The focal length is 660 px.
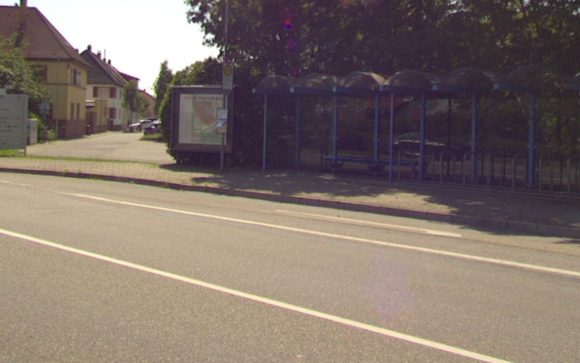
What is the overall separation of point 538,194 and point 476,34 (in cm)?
454

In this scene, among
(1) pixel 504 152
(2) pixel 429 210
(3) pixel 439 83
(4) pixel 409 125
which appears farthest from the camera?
(4) pixel 409 125

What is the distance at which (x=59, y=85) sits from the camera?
2260 inches

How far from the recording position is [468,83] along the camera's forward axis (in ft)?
58.8

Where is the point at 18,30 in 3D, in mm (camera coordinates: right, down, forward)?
(-24563, -13191, 58875)

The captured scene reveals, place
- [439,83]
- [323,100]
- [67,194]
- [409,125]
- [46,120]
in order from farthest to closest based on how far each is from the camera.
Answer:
[46,120] → [323,100] → [409,125] → [439,83] → [67,194]

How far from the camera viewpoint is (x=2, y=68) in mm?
50061

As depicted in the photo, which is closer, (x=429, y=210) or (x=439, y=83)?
(x=429, y=210)

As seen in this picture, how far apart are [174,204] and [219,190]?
7.83 ft

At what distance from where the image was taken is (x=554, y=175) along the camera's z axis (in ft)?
51.3

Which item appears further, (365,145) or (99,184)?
(365,145)

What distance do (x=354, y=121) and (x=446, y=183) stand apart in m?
4.89

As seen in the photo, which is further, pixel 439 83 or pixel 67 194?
pixel 439 83

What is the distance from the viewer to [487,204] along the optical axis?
13.1 metres

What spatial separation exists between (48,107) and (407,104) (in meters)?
39.2

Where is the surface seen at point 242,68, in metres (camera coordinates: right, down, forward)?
(-1.54, -3.60, 21.48)

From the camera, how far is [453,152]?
1866 centimetres

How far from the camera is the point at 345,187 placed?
1610 cm

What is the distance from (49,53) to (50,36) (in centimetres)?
250

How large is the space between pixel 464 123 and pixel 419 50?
230 cm

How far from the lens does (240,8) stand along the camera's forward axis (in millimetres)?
20305

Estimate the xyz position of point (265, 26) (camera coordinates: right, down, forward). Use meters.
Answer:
(-0.74, -4.48, 19.36)

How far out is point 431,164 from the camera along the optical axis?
18759 mm
